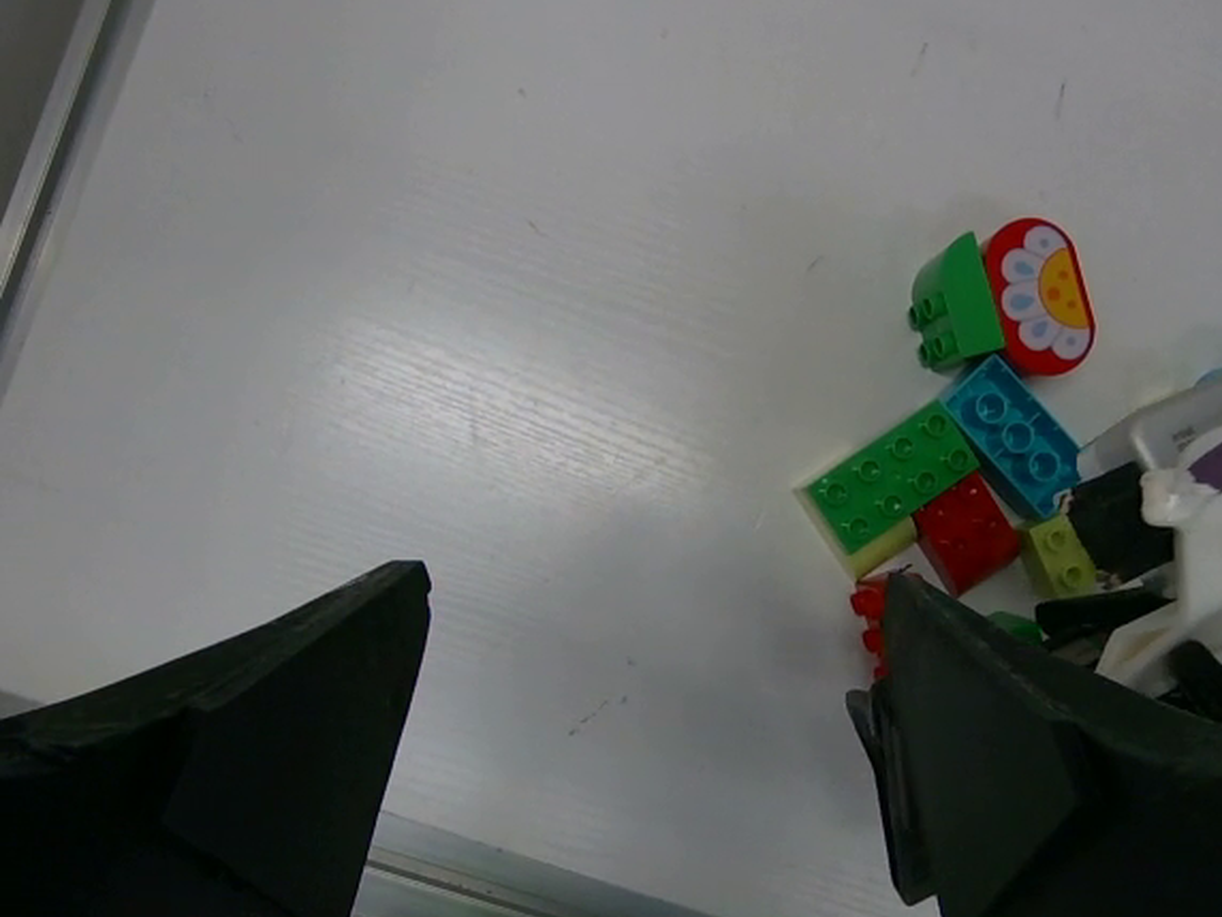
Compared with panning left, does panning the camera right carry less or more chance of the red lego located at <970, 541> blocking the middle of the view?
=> more
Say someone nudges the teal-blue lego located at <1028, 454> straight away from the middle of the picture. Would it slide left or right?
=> right
